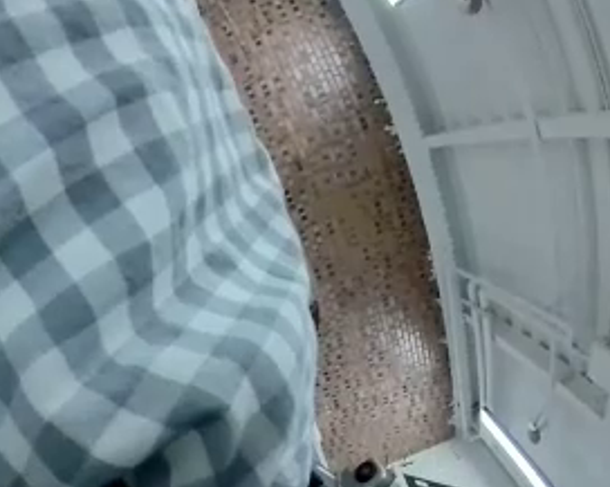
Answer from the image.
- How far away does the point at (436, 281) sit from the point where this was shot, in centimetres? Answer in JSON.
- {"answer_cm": 373.8}
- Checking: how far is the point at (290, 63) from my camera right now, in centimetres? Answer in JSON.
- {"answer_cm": 290.9}
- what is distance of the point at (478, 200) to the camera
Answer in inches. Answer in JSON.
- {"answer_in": 132.0}
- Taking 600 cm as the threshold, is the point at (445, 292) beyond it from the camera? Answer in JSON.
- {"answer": false}
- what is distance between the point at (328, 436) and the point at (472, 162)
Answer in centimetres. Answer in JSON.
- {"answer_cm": 334.5}
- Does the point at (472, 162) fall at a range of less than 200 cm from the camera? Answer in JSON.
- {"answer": false}
